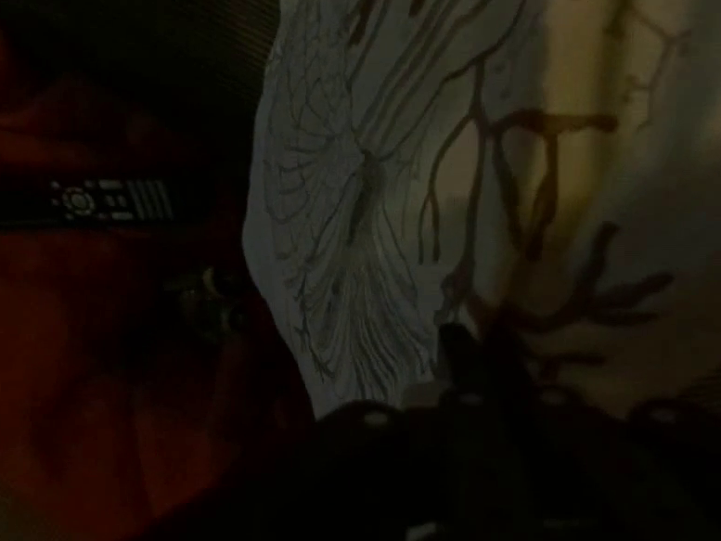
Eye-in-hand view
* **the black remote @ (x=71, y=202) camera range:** 57.6 centimetres
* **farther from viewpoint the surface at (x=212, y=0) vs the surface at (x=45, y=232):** the surface at (x=45, y=232)
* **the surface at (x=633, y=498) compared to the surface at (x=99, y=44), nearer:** the surface at (x=633, y=498)
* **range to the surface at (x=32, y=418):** 57.8 centimetres
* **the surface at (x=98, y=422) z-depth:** 59.0 centimetres
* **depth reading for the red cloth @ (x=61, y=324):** 57.6 centimetres
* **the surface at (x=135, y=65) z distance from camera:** 52.8 centimetres
